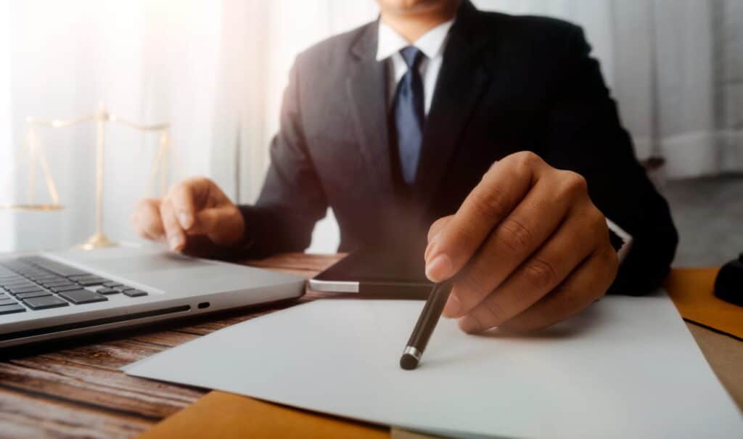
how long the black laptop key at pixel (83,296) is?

32 millimeters

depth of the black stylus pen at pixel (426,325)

317 millimeters

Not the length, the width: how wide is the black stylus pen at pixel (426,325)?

10 millimeters

